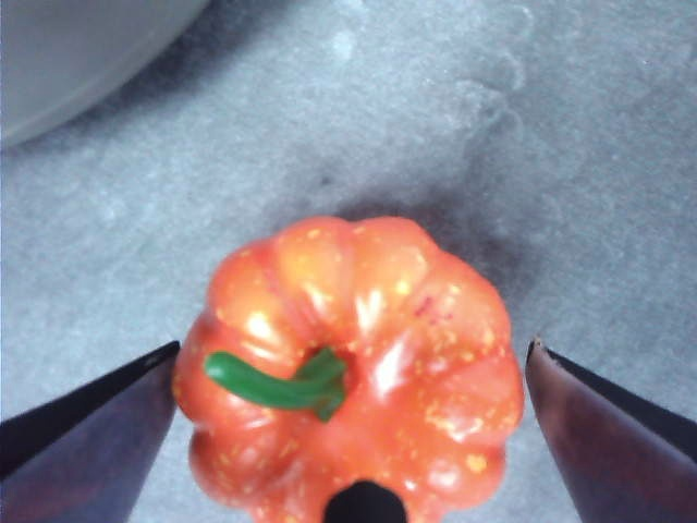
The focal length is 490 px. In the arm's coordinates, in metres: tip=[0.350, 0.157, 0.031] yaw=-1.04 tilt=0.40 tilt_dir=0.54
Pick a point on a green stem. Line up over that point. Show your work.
Green stem: pixel (277, 384)
Where the gripper would land: (356, 354)
Error right in the picture ≈ -0.015 m
Error up in the picture ≈ 0.003 m
Picture right, in the arm's axes = (cos(yaw), sin(yaw)) = (cos(-1.04), sin(-1.04)) = (0.506, -0.862)
Picture up, in the arm's axes = (-sin(yaw), cos(yaw)) = (0.862, 0.506)
Move = error right · picture right + error up · picture up = -0.015 · (0.506, -0.862) + 0.003 · (0.862, 0.506) = (-0.005, 0.014) m
Target = tip + move = (0.350, 0.157) + (-0.005, 0.014) = (0.345, 0.171) m
Distance to move = √((-0.005)² + 0.014²) = 0.015 m
Lined up before moving (within 0.02 m)? 0.015 < 0.02, so yes
